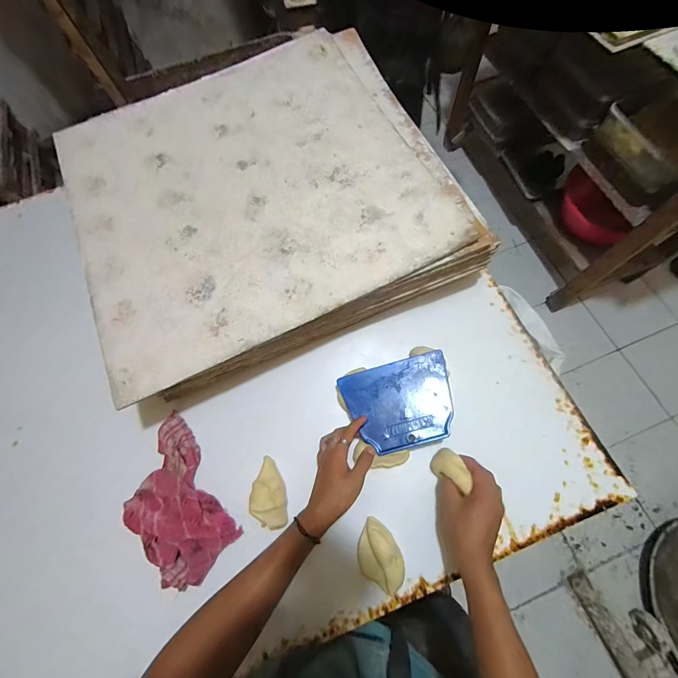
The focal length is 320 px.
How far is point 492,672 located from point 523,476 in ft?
0.821

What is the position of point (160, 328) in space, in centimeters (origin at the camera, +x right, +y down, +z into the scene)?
(-26.5, -1.6, 47.8)

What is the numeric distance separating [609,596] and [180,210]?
5.344ft

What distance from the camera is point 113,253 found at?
52.7cm

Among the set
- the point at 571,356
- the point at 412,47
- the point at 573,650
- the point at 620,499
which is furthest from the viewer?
the point at 571,356

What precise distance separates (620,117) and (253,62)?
40.87 inches

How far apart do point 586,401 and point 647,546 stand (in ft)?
1.607

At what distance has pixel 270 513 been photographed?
0.462 m

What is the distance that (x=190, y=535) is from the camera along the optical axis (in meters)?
0.440

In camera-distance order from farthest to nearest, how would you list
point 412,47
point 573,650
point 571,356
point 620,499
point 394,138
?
point 571,356 > point 573,650 > point 412,47 > point 394,138 > point 620,499

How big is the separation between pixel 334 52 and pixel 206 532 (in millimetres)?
890

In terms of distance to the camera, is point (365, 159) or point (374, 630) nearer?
point (374, 630)

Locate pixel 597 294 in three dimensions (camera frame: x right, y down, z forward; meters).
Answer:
(1.131, -0.194, 1.407)

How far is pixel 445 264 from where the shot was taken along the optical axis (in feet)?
1.632

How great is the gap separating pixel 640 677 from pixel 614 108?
168.5 cm

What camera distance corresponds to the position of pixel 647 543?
1.076 meters

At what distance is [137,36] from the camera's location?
153.8cm

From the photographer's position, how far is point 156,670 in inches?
12.32

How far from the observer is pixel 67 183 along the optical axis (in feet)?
1.928

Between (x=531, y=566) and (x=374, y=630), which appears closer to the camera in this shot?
(x=374, y=630)

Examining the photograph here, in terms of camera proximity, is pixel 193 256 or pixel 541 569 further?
pixel 541 569

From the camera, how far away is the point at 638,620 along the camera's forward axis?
982 millimetres

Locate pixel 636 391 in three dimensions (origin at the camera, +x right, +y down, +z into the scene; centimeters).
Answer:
(112.9, 19.9, 122.0)
